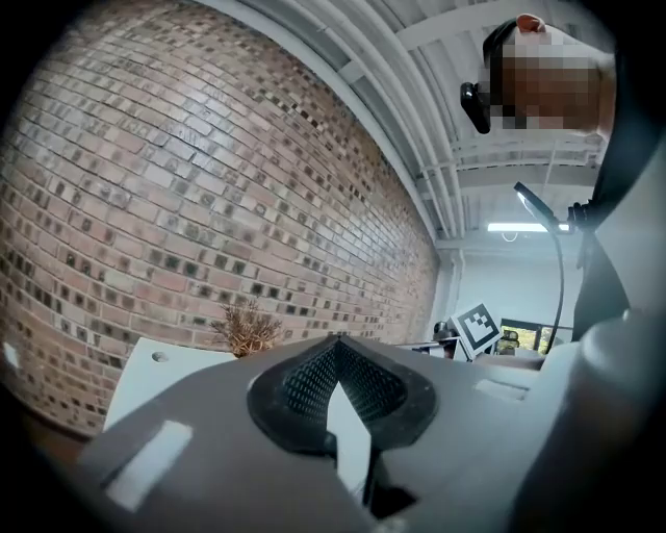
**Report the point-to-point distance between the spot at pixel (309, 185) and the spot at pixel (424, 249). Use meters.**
The distance of the spot at pixel (309, 185) from the spot at pixel (424, 249) is about 2.00 m.

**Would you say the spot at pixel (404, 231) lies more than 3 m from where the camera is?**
no

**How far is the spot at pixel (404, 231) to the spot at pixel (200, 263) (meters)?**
The distance of the spot at pixel (404, 231) from the spot at pixel (200, 263) is about 1.65 m.

